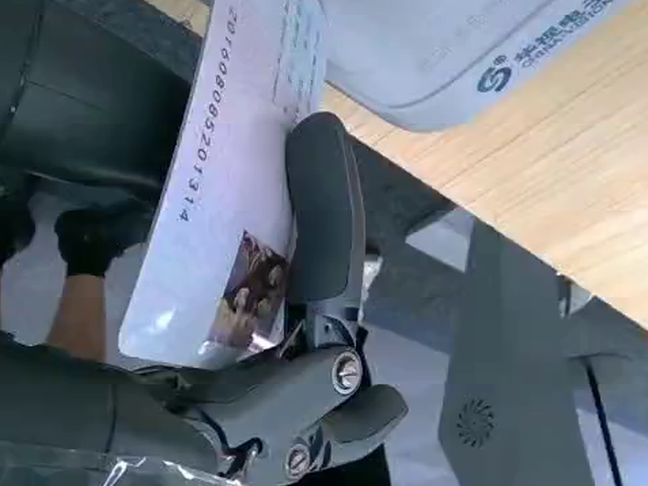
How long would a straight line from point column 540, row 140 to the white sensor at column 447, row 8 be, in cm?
9
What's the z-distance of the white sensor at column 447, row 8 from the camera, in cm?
14
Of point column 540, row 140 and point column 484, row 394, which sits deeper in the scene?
point column 484, row 394
